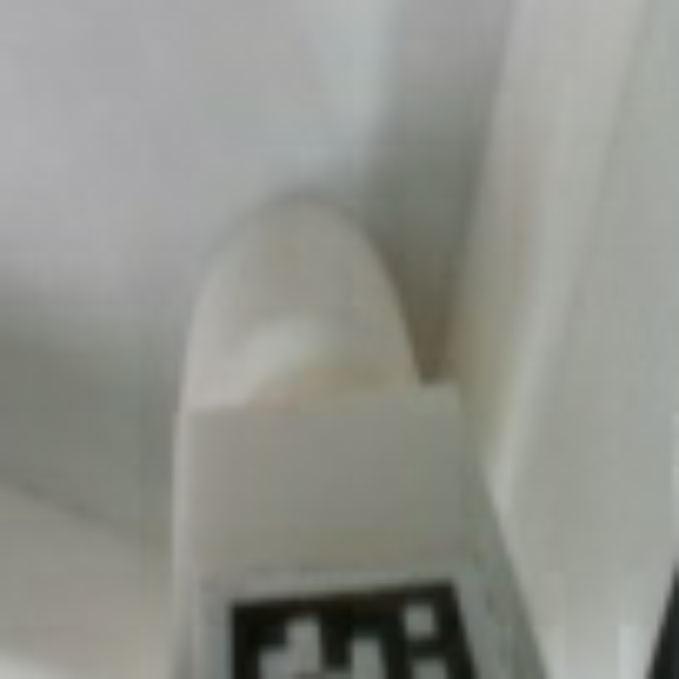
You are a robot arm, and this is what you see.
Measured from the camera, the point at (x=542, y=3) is thirteen centimetres away.
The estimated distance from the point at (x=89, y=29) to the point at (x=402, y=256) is five centimetres.
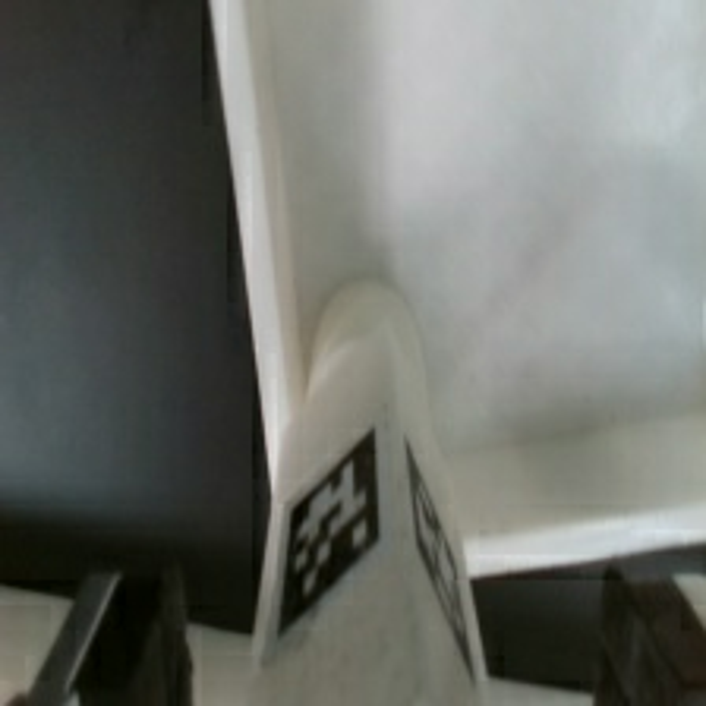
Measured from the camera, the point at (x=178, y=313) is fifteen centimetres away.
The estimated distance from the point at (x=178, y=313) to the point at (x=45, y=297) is four centimetres.
